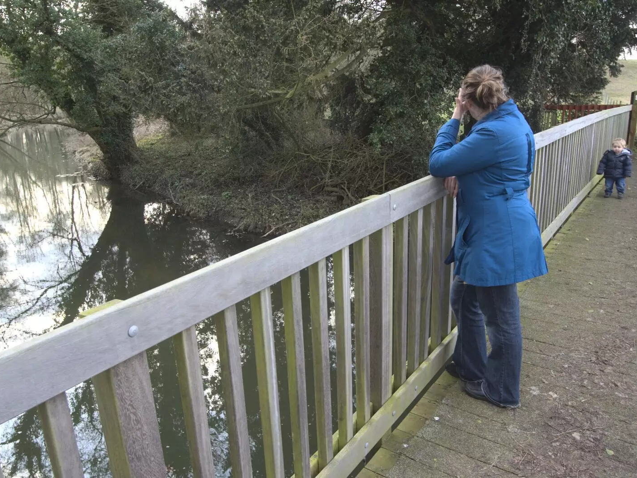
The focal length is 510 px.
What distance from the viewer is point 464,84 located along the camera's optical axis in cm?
250

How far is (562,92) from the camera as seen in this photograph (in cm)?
1560

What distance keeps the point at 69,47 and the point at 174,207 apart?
5.51 meters

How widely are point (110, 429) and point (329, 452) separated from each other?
1113mm

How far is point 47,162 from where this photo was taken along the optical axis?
27144mm

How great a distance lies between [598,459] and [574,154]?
4661 mm

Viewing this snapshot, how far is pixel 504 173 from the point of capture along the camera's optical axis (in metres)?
2.40

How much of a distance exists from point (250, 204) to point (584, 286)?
10974 millimetres

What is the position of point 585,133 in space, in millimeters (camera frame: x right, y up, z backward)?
(3506, 1381, -6589)

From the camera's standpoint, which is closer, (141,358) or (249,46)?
(141,358)

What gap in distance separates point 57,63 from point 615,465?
684 inches

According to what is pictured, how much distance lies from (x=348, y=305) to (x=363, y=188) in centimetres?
1155

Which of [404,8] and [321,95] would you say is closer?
[404,8]

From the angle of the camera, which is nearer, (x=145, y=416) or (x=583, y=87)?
(x=145, y=416)

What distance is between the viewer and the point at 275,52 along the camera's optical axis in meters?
10.4

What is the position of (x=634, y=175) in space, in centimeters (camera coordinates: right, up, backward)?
(612, 122, -968)

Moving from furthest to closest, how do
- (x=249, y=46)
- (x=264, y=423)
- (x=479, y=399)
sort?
(x=249, y=46) → (x=479, y=399) → (x=264, y=423)

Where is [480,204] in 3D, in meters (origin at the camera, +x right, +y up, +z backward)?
(0.80, 0.17, -2.47)

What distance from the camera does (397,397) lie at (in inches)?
102

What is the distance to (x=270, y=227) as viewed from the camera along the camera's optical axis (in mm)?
13139

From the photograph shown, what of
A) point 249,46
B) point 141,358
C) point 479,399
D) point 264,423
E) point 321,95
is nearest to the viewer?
point 141,358

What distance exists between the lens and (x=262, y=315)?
168 centimetres

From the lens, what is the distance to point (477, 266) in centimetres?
249
